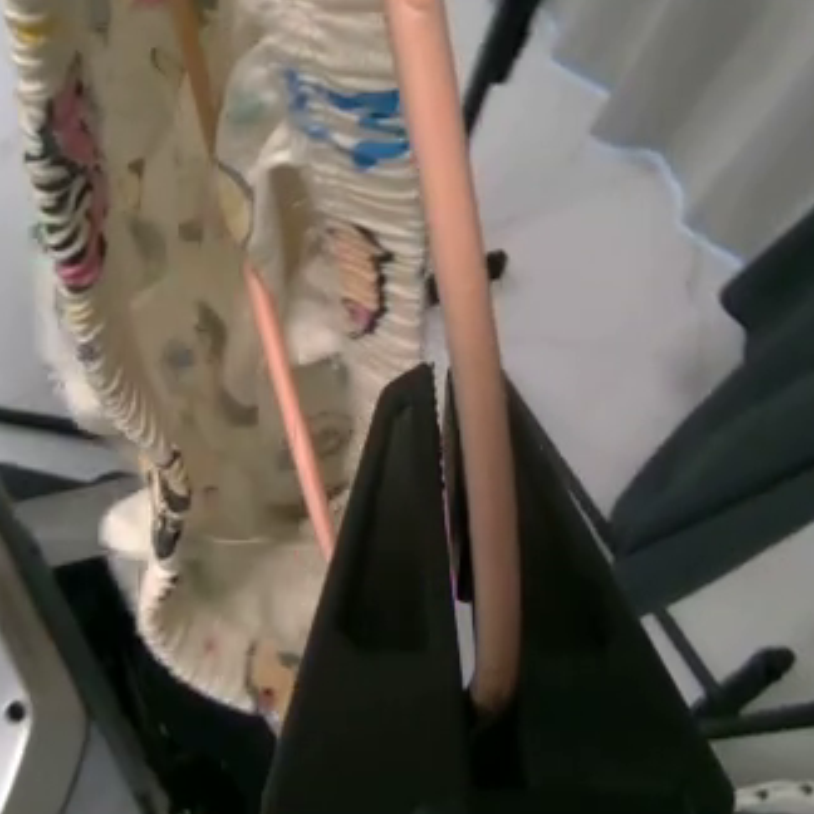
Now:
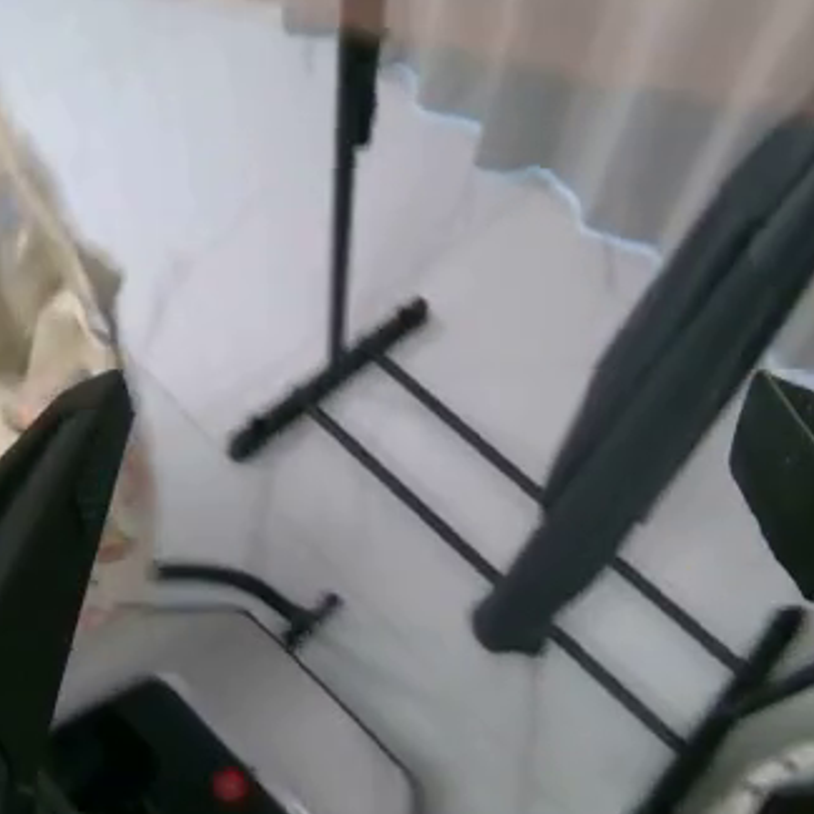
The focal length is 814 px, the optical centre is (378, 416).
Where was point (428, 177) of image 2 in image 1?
[541, 131]
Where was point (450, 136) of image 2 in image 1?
[575, 96]
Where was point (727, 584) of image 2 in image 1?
[725, 610]
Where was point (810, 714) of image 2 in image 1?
[769, 754]
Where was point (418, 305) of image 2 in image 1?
[500, 257]
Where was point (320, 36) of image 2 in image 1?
out of view
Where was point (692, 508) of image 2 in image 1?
hidden
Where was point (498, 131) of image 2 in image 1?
[625, 104]
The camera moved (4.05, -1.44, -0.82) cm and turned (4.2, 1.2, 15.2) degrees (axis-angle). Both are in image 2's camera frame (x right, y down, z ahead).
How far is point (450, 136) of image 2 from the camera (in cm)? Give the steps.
Match in image 1: (575, 96)
Lens distortion: small
Without the rotation = (575, 96) rotated by (-4.2, -1.2, -15.2) degrees = (472, 127)
Disparity in x = 472 - 450 = 22 px
Pixels from centre = 472 - 378 = 94 px
Depth = (focal length * move right - pixels from centre * move ahead) / disparity = (814 * 4.05 - 94 * (-0.82)) / 22 = (3296.7 - (-77.08)) / 22 = 3373.78 / 22 = 153.4 cm
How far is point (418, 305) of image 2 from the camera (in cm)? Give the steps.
Match in image 1: (500, 257)
Lens distortion: small
Without the rotation = (500, 257) rotated by (-4.2, -1.2, -15.2) degrees = (444, 294)
Disparity in x = 444 - 418 = 26 px
Pixels from centre = 444 - 378 = 66 px
Depth = (focal length * move right - pixels from centre * move ahead) / disparity = (814 * 4.05 - 66 * (-0.82)) / 26 = (3296.7 - (-54.12)) / 26 = 3350.82 / 26 = 128.9 cm
